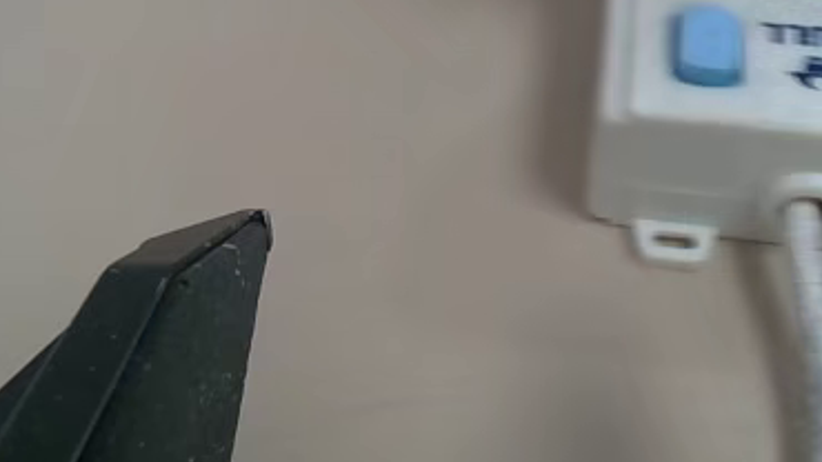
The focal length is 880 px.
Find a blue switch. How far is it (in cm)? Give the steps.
Position in the image: (709, 47)
Edge pixels: (669, 45), (745, 45)
Apparent span = 745 - 669 = 76 px
True span ~ 1.4 cm
Distance = focal length * true span / apparent span = 880 * 1.4 / 76 = 16.2 cm
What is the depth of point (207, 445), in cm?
7.9
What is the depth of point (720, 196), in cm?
17.0
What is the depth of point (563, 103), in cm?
20.3
